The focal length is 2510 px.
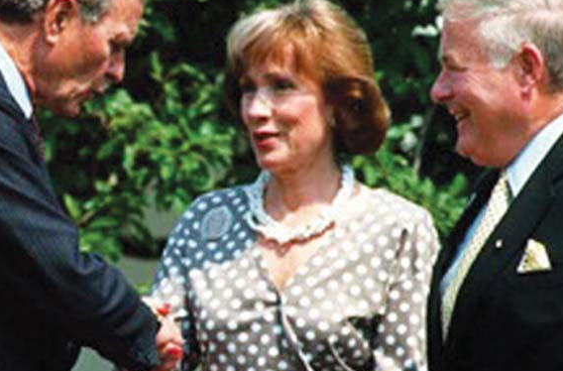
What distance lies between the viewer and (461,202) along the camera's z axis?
810 cm

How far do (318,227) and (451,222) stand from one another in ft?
5.21

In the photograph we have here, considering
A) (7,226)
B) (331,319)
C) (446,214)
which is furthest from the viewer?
(446,214)

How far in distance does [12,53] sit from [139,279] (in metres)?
3.63

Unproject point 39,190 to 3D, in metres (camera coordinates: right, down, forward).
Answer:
(-0.51, 0.01, 5.25)

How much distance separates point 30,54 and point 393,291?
4.36 ft

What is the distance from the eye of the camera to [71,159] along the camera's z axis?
874 centimetres

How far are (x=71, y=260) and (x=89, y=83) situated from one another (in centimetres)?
52

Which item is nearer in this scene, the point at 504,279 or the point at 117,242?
the point at 504,279

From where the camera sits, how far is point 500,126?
226 inches

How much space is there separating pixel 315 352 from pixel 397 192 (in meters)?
1.89

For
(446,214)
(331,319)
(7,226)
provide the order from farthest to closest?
(446,214) → (331,319) → (7,226)

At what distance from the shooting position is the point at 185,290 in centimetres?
645

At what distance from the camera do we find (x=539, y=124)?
5.68 meters

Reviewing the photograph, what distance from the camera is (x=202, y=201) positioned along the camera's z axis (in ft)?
21.8

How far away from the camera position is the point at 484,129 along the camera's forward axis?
19.0 feet

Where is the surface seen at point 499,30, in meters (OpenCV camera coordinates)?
(0.49, -0.35, 5.65)

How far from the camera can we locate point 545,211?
5.48 m

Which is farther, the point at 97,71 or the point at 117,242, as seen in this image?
the point at 117,242

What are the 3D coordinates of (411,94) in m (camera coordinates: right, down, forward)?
(0.44, -0.30, 8.43)

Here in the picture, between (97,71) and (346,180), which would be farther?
(346,180)

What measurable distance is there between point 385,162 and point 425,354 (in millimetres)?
1944

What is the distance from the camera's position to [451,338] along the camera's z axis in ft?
18.6
